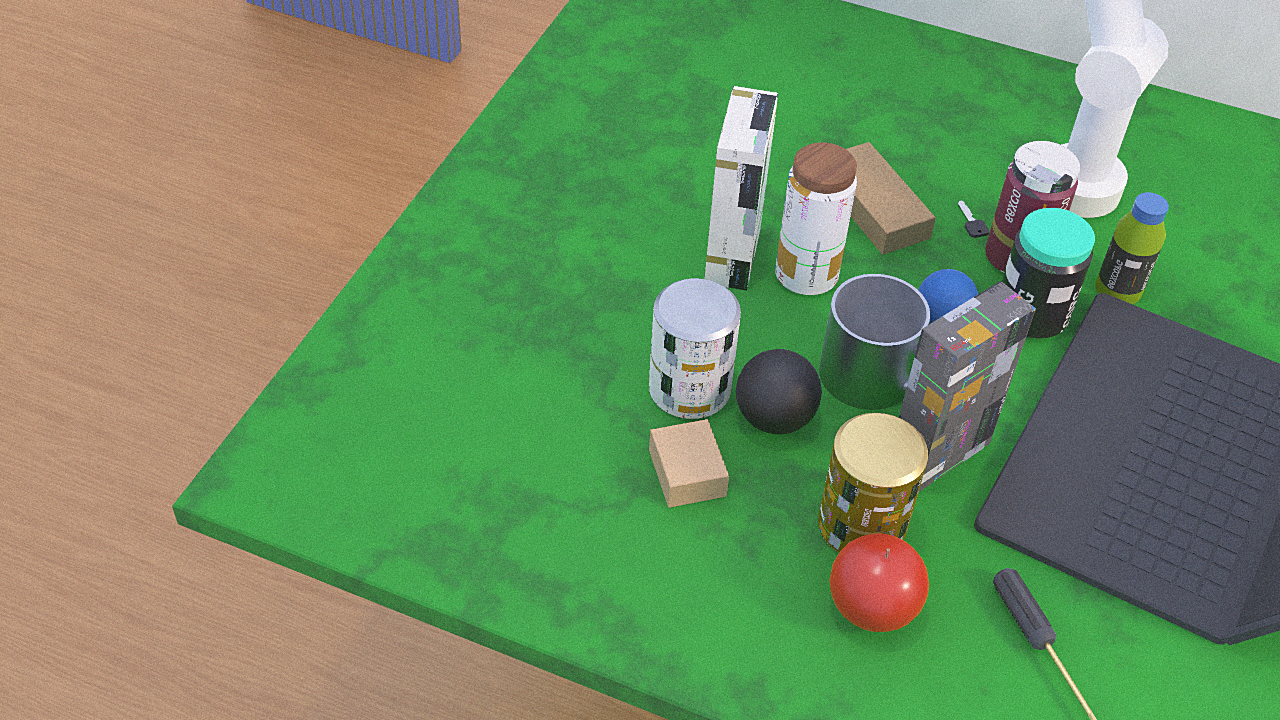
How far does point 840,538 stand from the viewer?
122.6 centimetres

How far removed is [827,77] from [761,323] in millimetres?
387

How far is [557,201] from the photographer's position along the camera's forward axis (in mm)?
1517

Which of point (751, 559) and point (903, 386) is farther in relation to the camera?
point (903, 386)

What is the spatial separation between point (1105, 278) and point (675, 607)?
55.3 cm

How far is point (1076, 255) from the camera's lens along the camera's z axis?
1333 mm

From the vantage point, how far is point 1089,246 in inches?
52.76

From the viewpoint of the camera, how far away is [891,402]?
1.348 metres

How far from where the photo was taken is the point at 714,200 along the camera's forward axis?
4.479 feet

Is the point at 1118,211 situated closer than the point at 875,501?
No

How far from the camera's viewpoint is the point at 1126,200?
1.549m

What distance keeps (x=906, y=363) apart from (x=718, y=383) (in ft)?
0.544

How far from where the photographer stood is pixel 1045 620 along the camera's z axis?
118.5 centimetres

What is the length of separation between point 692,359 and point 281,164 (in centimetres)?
156.5

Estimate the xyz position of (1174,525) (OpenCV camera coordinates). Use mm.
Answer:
(448, 139, 1261)

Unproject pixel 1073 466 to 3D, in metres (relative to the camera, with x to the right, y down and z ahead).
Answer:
(0.375, 0.092, 1.300)

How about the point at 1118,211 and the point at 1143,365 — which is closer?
the point at 1143,365
